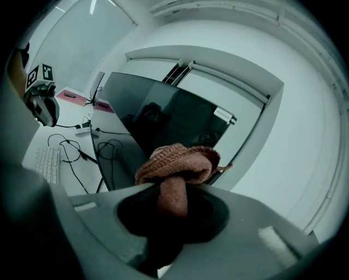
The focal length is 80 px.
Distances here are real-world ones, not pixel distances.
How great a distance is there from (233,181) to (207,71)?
0.829 metres

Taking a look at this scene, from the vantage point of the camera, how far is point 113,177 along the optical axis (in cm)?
35.3

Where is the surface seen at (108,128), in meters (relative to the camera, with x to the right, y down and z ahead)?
(-0.653, -0.110, 0.679)

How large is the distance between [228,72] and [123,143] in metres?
1.048

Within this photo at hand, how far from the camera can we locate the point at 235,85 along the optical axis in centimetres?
49.2

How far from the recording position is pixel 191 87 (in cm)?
62.5

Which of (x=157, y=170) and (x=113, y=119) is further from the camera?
(x=113, y=119)

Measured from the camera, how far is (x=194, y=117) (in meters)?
0.112

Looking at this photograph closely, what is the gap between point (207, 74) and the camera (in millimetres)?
582

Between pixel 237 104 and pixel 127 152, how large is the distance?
892mm

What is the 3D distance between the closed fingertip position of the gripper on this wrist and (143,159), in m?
0.576

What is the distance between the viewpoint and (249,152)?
1.124ft

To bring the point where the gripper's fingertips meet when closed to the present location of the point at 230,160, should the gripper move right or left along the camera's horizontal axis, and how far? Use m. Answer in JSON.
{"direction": "right", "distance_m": 0.370}

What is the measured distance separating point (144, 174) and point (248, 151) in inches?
19.99

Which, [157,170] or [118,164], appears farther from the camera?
[118,164]

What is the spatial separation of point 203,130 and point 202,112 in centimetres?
2.5

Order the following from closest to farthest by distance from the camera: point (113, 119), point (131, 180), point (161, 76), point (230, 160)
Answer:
point (131, 180) < point (230, 160) < point (161, 76) < point (113, 119)

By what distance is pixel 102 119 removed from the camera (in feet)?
2.344

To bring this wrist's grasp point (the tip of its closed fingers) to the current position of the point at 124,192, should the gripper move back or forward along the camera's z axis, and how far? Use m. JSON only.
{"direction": "back", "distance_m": 0.048}

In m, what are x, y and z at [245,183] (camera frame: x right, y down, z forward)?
(0.305, 0.194, 0.268)

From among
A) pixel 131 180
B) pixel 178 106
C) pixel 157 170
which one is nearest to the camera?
pixel 157 170

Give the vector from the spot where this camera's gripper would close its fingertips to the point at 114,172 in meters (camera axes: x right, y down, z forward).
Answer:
(-0.328, 0.129, 0.268)

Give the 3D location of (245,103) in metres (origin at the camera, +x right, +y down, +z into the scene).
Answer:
(0.509, -0.260, 0.463)

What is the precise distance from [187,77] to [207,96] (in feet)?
0.958

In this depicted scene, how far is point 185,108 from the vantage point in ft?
0.386

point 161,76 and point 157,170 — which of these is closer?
point 157,170

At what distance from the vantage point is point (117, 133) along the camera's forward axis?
69.0 cm
